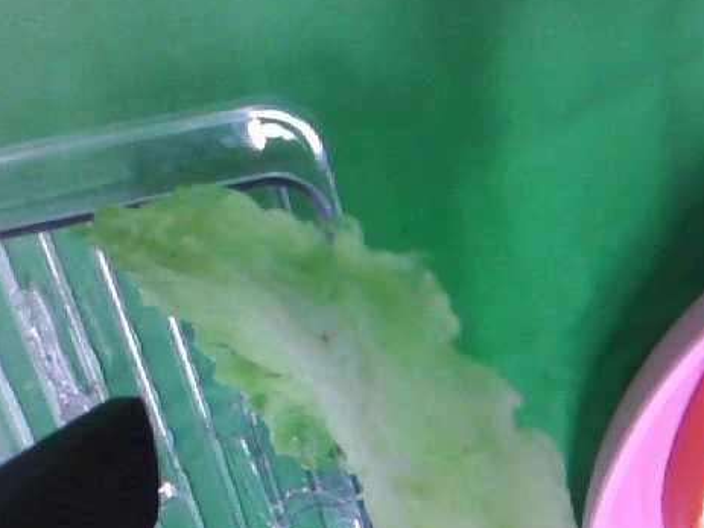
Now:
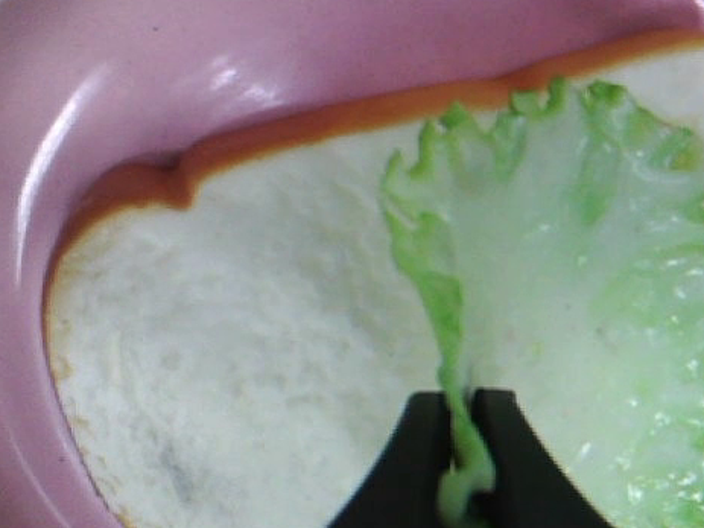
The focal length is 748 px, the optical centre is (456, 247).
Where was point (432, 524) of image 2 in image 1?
on the gripper
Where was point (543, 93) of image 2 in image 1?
out of view
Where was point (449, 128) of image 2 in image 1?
out of view
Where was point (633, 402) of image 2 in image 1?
out of view
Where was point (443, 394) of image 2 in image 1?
on the gripper
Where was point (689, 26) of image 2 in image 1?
out of view
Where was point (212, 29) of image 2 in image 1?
out of view
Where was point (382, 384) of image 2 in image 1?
out of view
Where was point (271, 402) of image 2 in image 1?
out of view
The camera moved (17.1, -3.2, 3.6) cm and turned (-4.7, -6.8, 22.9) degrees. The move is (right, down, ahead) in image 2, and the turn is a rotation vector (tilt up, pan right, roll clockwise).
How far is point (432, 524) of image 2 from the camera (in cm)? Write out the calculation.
Match in image 1: it moves with the camera, so can't triangulate
Estimated depth ≈ 8.2 cm
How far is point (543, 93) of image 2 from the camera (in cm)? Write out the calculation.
Match in image 1: out of view, so can't triangulate
Estimated depth ≈ 13.0 cm
